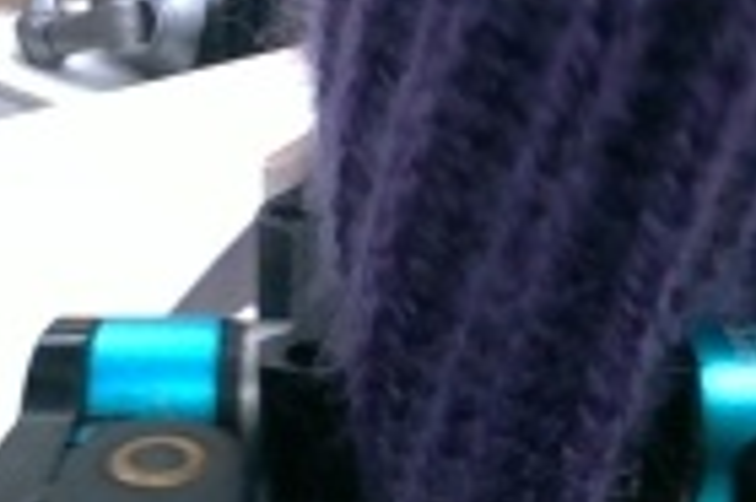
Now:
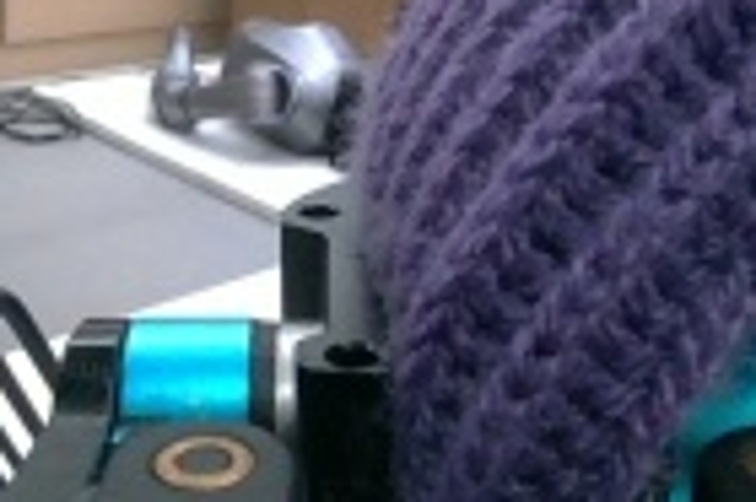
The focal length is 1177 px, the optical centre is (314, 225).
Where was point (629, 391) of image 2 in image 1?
moved
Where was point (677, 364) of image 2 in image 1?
moved
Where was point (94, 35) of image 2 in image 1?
out of view
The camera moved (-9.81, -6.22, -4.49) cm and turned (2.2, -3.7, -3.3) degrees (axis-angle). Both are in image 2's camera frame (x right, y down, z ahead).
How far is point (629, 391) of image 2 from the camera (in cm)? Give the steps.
In image 1: it moved, so can't triangulate
Depth by eye ≈ 7.5 cm
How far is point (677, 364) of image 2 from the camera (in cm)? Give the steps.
In image 1: it moved, so can't triangulate
Depth by eye ≈ 7.4 cm
